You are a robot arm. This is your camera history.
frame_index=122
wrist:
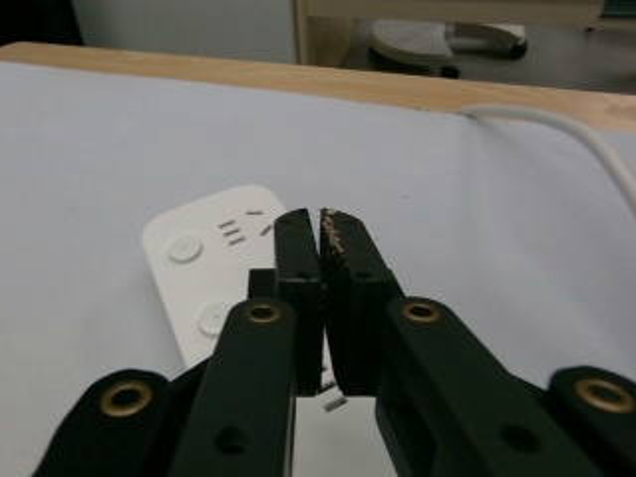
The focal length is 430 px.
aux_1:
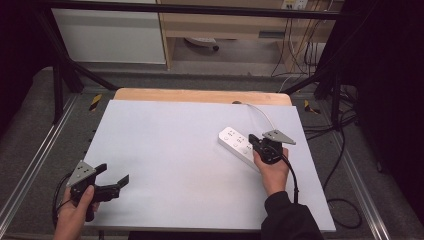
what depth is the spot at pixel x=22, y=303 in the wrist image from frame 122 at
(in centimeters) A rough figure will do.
20 cm
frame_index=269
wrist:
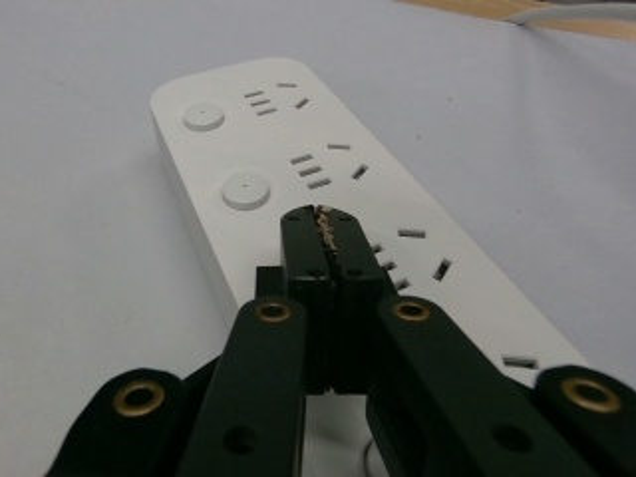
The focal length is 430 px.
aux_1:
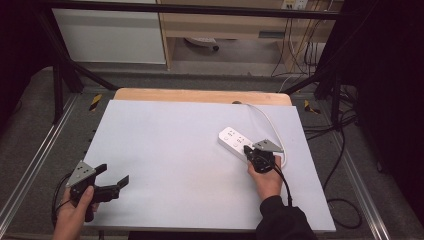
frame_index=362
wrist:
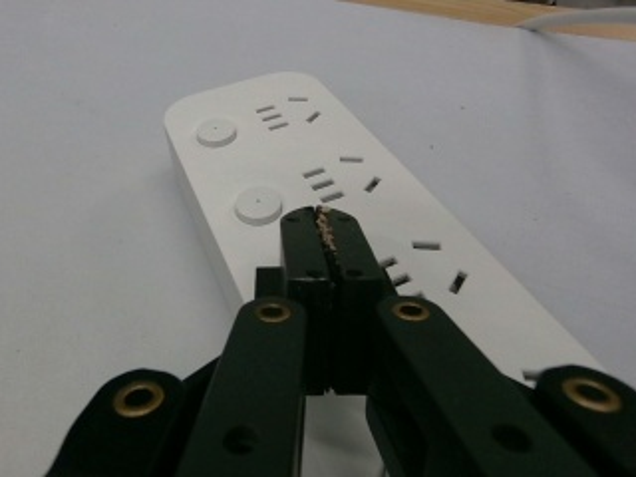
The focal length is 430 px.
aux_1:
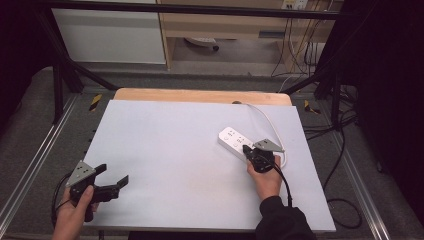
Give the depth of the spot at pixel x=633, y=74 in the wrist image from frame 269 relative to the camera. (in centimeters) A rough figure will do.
25 cm
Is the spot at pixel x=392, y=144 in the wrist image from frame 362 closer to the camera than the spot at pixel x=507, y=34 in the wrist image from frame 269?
yep
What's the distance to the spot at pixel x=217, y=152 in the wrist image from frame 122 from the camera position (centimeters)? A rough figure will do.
29 cm
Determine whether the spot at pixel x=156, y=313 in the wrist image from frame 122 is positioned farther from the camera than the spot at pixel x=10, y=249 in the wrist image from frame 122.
nope
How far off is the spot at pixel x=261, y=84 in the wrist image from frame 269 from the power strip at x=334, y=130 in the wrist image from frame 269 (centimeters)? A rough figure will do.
4 cm
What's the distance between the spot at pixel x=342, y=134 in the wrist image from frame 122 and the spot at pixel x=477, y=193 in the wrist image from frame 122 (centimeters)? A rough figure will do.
10 cm
